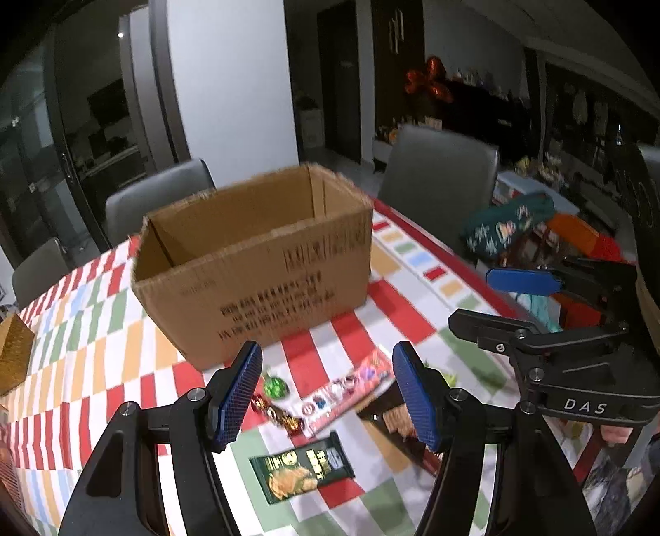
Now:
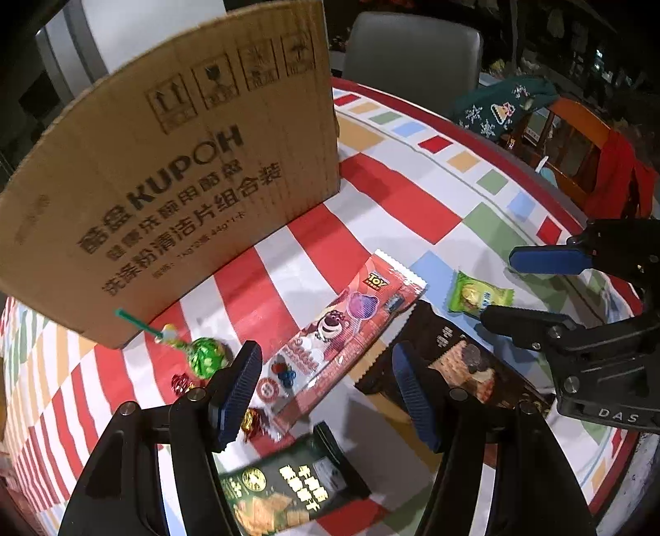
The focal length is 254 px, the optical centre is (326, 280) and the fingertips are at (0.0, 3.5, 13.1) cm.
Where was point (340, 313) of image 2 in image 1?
[354, 375]
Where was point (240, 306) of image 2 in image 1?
[297, 363]
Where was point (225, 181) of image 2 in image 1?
[307, 296]
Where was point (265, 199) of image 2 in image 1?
[323, 307]
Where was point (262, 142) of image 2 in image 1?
[330, 281]
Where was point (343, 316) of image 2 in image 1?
[356, 377]
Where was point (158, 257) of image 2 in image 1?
[258, 326]
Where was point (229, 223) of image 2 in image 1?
[301, 316]
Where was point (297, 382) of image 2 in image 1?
[325, 408]
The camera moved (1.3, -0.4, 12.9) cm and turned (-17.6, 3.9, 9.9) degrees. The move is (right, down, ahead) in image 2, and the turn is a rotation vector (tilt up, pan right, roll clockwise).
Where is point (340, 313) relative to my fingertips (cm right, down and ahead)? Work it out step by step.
Match in image 1: (354, 375)
Lens distortion: too large to triangulate
Estimated depth ≈ 14.0 cm
Right of the camera = (x − centre x) × depth ÷ focal length = (340 − 326) × 14.0 ÷ 254 = 0.8 cm
Down from the camera = (y − centre y) × depth ÷ focal length = (313 − 280) × 14.0 ÷ 254 = 1.8 cm
From the fingertips = (right, down, depth) − fingertips = (0.8, 1.8, 14.0) − (0.0, 3.5, 13.1) = (0.8, -1.7, 0.9) cm
Would the fingertips close on that exact spot? maybe
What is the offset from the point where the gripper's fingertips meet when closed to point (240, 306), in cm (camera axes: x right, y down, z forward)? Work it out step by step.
Match in image 1: (297, 363)
Lens distortion: small
Without the rotation = (297, 363) rotated by (17.6, -3.9, -9.9) degrees = (289, 288)
Parallax in x = 289 − 240 = 49 px
Pixels from centre = 289 − 326 = -37 px
Depth = (focal length × move right − pixels from centre × move ahead) ÷ parallax = (254 × 1.3 − (-37) × 12.9) ÷ 49 = (330.2 − (-477.3)) ÷ 49 = 807.5 ÷ 49 = 16.5 cm
Right of the camera ≈ -5.8 cm
Down from the camera ≈ 1.8 cm
From the fingertips = (right, down, depth) − fingertips = (-5.8, 1.8, 16.5) − (0.0, 3.5, 13.1) = (-5.8, -1.7, 3.4) cm
Would the fingertips close on that exact spot? no
